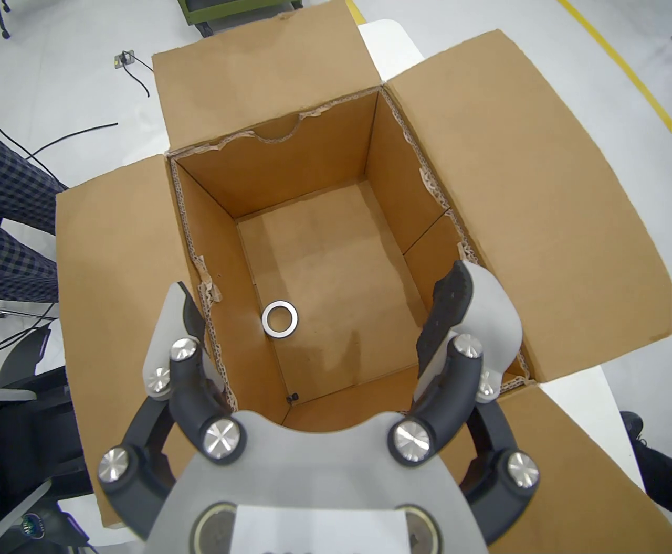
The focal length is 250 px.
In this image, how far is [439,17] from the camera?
132.1 cm

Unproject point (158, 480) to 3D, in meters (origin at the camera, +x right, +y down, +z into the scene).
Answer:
(-0.046, 0.058, 0.062)

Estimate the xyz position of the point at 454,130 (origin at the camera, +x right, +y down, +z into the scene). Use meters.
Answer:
(0.113, -0.122, 0.221)

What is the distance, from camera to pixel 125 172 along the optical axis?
23.6cm

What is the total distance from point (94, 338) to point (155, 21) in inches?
76.50

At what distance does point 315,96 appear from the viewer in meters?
0.248

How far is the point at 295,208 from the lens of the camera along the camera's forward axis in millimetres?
391

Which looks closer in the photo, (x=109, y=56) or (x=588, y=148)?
(x=588, y=148)

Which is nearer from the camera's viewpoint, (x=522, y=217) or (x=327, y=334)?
(x=522, y=217)

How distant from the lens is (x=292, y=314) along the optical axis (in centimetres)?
34.2

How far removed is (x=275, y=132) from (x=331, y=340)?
0.866ft

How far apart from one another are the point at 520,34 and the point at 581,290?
1.975 m

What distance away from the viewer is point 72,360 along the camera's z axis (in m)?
0.193

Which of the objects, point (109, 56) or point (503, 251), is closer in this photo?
point (503, 251)

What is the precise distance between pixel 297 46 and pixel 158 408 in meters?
0.331

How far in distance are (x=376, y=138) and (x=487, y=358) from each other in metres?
0.293

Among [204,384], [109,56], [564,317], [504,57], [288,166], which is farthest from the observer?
[109,56]

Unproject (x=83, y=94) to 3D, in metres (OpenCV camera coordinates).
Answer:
(-1.239, -0.859, 1.141)

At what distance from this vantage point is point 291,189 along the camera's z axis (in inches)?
14.43

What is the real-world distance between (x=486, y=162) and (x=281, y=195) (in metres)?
0.265

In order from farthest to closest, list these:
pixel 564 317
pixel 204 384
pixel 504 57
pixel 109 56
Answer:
pixel 109 56, pixel 504 57, pixel 564 317, pixel 204 384

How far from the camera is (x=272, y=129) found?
0.845 feet

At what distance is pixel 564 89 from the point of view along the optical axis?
3.903ft
